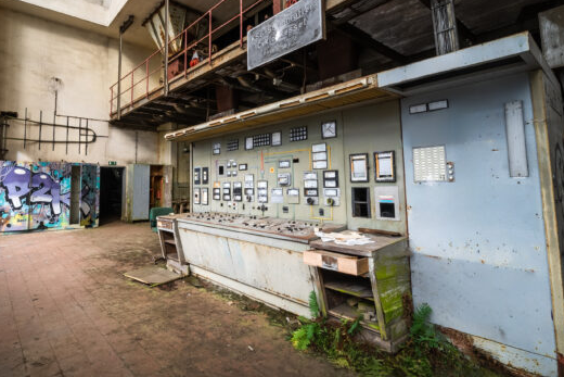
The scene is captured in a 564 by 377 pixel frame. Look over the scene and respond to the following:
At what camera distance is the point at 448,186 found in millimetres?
3526

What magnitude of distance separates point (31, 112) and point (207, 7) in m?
7.34

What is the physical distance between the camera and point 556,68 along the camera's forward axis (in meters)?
4.61

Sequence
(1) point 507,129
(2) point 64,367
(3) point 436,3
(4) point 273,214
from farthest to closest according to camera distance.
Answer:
1. (4) point 273,214
2. (3) point 436,3
3. (1) point 507,129
4. (2) point 64,367

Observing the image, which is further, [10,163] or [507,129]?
[10,163]

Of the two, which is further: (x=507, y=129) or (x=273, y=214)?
(x=273, y=214)

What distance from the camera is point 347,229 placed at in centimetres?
427

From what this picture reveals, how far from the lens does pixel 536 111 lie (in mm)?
3075

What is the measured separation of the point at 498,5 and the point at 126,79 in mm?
12170

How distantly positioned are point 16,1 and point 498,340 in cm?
1441

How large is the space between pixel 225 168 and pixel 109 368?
12.6 feet

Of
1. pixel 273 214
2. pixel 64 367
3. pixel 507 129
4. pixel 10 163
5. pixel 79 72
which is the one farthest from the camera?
pixel 79 72

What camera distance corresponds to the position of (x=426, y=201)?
3652 millimetres

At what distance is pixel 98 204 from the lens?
10.8 metres

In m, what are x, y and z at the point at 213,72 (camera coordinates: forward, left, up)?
(6.64, 1.65, 2.71)

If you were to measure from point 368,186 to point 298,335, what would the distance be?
6.30 ft

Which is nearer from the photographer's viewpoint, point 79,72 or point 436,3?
point 436,3

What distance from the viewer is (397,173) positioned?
385cm

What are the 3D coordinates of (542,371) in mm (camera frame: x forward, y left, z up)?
(3162, -2105, -1487)

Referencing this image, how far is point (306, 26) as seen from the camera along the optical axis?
15.4 feet

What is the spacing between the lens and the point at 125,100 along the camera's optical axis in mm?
11667

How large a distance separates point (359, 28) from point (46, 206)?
10824 millimetres

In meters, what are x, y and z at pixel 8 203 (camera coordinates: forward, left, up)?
(8.49, 8.85, -0.50)
